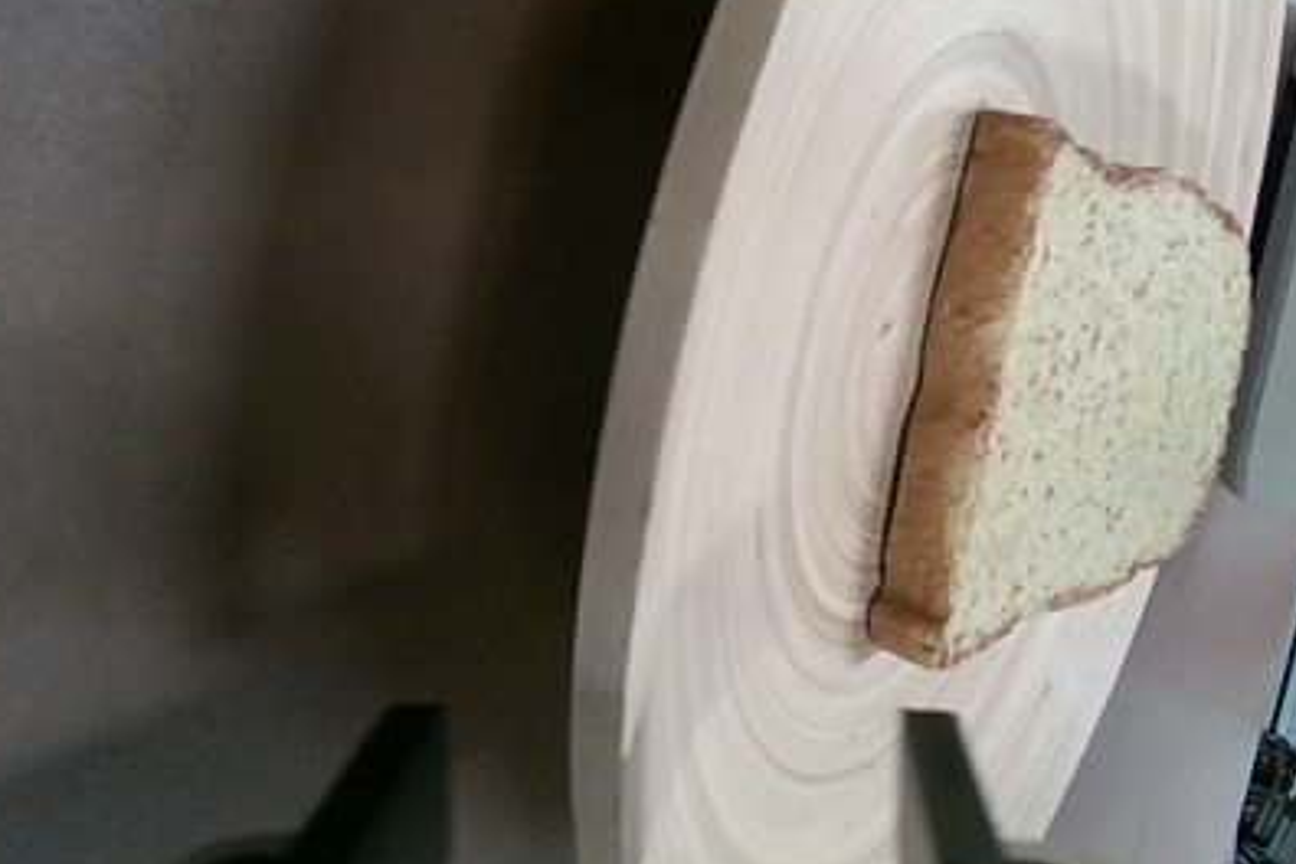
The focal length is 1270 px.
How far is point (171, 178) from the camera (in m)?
0.130
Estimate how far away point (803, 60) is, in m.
0.167
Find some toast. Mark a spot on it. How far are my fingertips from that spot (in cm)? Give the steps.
Where the fingertips would meet: pixel (670, 817), depth ≈ 16.4 cm
Toast: pixel (1084, 391), depth ≈ 29.2 cm
Forward = object depth − fingertip depth = 29.2 − 16.4 = 12.8 cm
Right of the fingertips ≈ 8.7 cm
Down from the fingertips ≈ -5.0 cm
Total distance = √(forward² + right² + down²) = √(12.8² + 8.7² + (-5.0)²) = 16.3 cm
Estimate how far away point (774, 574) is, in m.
0.225
